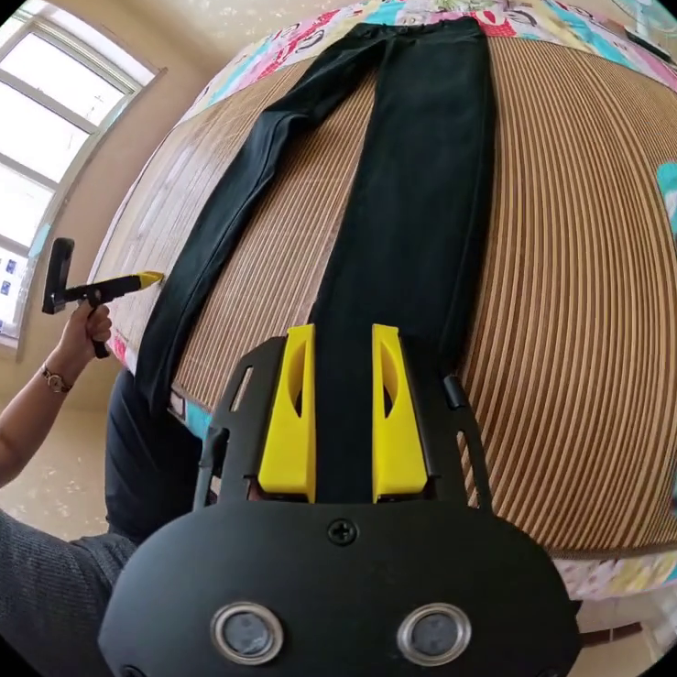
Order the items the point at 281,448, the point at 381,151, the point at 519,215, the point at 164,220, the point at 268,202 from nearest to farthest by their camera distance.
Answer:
the point at 281,448
the point at 519,215
the point at 381,151
the point at 268,202
the point at 164,220

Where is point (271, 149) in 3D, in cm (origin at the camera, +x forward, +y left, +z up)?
(27.9, 8.9, 24.9)

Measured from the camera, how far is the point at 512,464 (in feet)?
0.412

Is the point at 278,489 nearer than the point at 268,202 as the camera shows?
Yes

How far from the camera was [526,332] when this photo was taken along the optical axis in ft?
0.463

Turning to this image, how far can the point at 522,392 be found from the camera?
0.134 meters

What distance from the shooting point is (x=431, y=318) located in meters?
0.162

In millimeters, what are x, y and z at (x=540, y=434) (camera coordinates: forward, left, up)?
(122, -124, -60)

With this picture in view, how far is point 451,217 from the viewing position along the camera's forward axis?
0.171 m

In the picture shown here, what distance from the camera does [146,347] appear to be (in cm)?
30.1

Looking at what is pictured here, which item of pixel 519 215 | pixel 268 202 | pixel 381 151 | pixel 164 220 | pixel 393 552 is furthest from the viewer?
pixel 164 220

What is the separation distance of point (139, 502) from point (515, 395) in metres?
0.484

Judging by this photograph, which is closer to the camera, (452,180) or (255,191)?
(452,180)

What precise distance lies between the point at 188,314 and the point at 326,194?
210mm

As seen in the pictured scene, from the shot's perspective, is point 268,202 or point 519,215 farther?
point 268,202

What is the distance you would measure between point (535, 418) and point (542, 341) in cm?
4.9

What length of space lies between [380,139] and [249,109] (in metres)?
0.424

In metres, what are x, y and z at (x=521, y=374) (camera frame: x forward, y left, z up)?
(0.136, -0.115, -0.023)

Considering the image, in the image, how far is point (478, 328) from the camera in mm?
154

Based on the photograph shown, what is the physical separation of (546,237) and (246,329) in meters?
0.272

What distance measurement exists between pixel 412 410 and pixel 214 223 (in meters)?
0.353

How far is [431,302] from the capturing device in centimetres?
16.5

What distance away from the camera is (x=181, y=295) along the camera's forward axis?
0.964 feet
